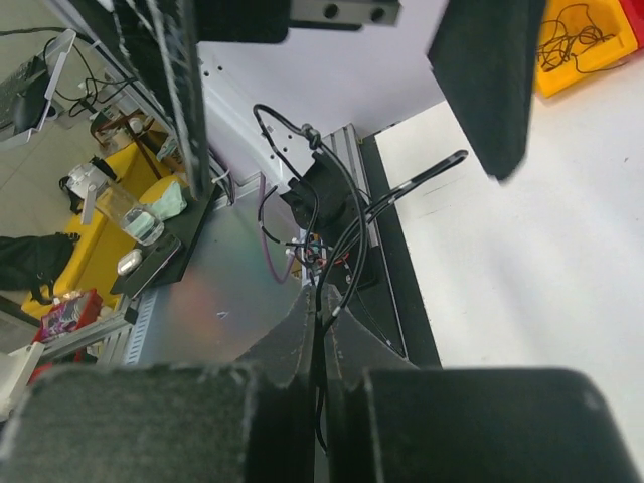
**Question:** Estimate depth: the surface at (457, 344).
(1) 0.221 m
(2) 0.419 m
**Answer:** (2)

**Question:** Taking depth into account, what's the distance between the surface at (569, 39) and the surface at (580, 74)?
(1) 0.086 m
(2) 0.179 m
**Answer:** (1)

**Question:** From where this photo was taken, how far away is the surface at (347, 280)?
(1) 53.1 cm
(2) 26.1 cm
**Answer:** (1)

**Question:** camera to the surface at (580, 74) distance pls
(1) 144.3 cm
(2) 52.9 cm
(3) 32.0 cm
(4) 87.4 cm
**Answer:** (2)

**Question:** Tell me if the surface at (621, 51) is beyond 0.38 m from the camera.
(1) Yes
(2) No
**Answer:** (1)

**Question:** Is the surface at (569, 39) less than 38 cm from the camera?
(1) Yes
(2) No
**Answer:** (2)

